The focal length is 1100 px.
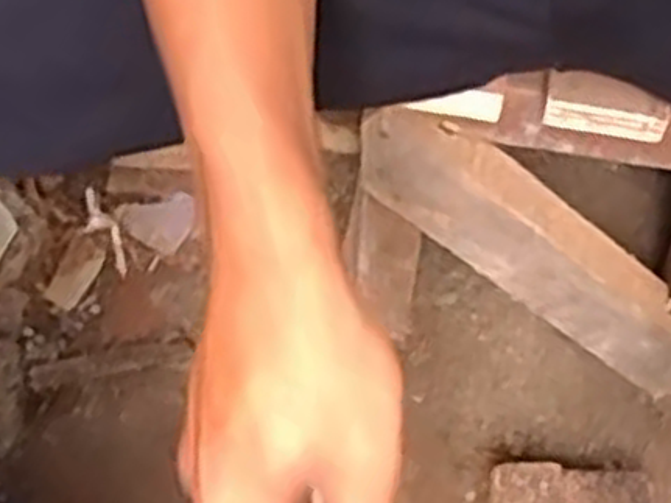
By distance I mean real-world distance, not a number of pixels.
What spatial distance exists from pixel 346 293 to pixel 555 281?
30.3 centimetres

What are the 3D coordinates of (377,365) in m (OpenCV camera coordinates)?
(0.013, 0.035, 0.340)

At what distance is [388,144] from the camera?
54.7 centimetres

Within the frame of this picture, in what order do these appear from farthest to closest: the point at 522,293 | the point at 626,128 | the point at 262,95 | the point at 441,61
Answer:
1. the point at 522,293
2. the point at 626,128
3. the point at 441,61
4. the point at 262,95

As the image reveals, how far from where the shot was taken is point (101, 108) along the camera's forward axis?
423 mm

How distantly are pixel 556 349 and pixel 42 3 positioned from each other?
0.431 m

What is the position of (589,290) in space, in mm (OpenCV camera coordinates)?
(143, 22, 611)

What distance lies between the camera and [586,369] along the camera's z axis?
704mm

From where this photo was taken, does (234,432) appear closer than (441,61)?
Yes

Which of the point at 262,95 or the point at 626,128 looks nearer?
the point at 262,95

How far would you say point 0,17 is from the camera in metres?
0.392

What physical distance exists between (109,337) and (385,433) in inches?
16.82

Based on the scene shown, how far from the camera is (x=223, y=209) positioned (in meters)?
0.339

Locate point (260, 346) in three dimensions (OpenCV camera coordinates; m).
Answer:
(-0.022, 0.029, 0.336)

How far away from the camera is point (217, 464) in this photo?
0.341 m

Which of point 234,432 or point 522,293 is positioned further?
point 522,293

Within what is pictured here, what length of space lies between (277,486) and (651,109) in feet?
0.849

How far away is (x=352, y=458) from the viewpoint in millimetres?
333

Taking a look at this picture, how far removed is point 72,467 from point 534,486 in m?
0.279

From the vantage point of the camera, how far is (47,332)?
73.7 cm

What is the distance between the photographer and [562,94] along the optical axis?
1.629 ft

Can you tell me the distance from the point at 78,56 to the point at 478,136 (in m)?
0.226

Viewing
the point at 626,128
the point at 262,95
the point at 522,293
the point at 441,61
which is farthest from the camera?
the point at 522,293
